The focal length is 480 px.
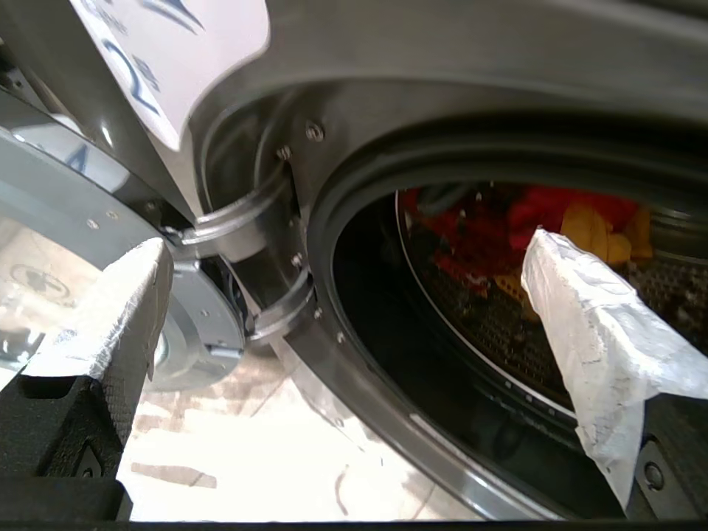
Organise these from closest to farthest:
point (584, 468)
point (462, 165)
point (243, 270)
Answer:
point (462, 165) → point (243, 270) → point (584, 468)

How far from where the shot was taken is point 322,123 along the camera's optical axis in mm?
273

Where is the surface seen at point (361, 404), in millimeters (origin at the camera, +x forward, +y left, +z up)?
(567, -7, -165)

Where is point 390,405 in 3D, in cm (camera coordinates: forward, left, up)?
(56.6, -4.1, -16.4)

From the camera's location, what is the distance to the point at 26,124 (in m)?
0.229

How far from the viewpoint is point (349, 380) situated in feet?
1.828

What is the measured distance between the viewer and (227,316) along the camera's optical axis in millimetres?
368

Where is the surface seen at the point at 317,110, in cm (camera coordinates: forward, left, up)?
(26.4, 2.1, 8.6)

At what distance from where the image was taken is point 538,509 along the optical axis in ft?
1.731

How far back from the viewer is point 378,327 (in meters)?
0.472

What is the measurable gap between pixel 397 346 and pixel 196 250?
25.2 cm

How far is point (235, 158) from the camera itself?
28.3 cm

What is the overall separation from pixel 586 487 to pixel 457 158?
40.6 cm

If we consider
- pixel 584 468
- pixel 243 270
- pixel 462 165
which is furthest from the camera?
pixel 584 468

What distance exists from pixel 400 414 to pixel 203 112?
443 millimetres

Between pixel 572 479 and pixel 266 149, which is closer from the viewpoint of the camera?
pixel 266 149

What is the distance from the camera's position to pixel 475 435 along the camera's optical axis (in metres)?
0.513

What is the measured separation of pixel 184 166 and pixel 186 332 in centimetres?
17.7

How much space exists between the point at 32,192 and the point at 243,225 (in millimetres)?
124

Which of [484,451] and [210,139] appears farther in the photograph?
[484,451]

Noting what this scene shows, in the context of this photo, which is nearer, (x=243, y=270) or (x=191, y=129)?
(x=191, y=129)

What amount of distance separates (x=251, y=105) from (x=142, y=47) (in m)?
0.055

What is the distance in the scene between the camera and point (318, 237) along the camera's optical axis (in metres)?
0.343
